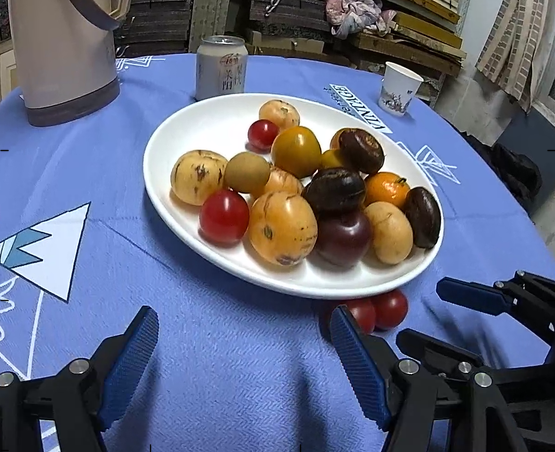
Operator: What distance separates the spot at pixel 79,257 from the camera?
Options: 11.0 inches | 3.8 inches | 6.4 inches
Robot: 6.4 inches
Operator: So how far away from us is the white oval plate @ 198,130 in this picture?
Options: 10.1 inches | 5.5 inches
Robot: 10.1 inches
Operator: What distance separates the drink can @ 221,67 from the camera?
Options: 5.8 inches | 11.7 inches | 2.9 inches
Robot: 11.7 inches
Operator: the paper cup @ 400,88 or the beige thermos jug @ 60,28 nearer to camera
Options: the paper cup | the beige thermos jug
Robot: the beige thermos jug
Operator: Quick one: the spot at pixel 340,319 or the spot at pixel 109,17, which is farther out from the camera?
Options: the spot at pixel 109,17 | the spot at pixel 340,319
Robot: the spot at pixel 109,17
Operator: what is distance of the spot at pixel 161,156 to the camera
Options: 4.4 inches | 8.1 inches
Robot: 8.1 inches
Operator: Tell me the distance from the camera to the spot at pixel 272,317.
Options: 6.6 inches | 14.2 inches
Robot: 6.6 inches
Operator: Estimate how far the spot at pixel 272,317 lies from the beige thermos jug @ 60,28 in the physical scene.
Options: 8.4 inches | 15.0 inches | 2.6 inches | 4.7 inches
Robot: 15.0 inches
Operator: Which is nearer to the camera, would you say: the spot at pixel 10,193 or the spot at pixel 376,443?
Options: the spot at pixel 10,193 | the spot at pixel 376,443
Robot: the spot at pixel 376,443
